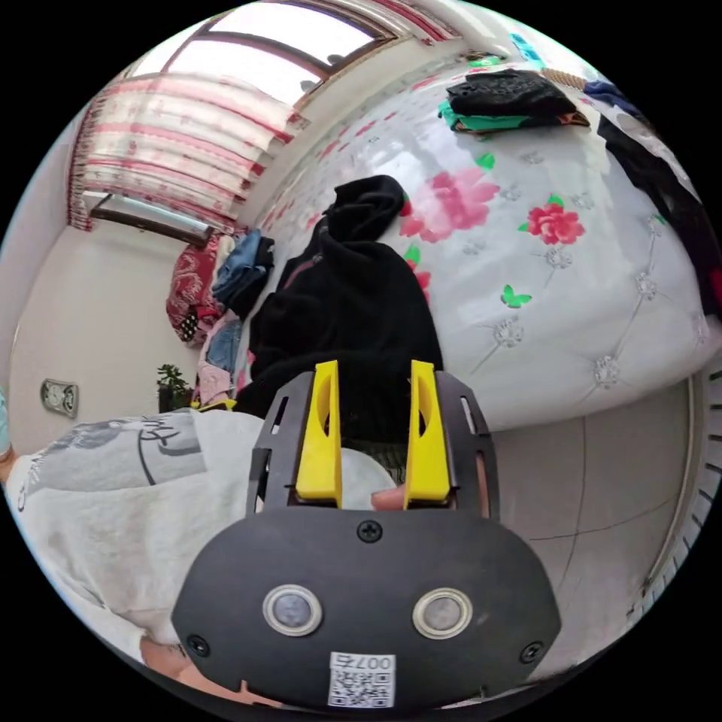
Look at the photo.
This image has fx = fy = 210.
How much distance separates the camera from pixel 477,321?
24.1 centimeters.
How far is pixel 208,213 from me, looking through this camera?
150.3 centimeters.
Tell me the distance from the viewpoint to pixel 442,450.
6.9 centimeters.
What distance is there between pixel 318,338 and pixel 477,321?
32.6 centimeters.
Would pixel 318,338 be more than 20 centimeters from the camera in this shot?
Yes.
